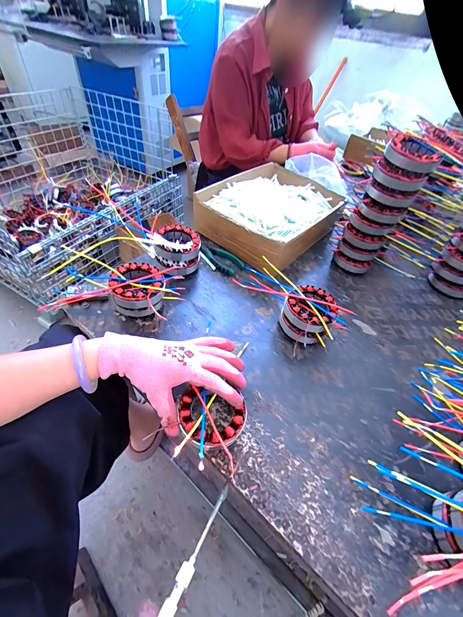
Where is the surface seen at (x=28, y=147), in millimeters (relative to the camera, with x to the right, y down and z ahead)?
(-980, -778, 1308)

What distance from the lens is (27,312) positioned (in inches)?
44.40

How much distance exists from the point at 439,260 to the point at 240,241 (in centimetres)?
43.3

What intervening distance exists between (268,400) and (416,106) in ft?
4.632

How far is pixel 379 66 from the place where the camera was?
4.810 ft

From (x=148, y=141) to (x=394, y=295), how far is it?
132.3 centimetres

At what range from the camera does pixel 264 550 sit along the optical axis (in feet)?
1.923

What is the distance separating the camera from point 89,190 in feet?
4.558

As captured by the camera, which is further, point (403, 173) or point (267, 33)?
point (267, 33)

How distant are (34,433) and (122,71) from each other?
1.929 m

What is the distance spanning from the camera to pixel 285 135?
1.003m

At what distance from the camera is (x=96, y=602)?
0.602 meters

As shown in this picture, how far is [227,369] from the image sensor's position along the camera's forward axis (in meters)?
0.360

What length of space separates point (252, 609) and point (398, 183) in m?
0.959

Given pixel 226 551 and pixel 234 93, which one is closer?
pixel 226 551

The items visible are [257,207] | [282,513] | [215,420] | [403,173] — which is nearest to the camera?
[282,513]

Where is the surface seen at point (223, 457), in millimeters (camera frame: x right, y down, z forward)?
(-10, 185, 337)

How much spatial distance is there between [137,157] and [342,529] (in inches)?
63.76

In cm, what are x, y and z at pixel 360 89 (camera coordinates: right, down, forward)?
(74.3, -126.2, 156.1)

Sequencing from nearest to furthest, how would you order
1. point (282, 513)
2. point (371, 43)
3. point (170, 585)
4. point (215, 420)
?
point (282, 513)
point (215, 420)
point (170, 585)
point (371, 43)

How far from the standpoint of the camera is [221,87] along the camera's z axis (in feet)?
2.668

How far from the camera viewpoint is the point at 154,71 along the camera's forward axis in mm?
1528

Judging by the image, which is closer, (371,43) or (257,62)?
(257,62)
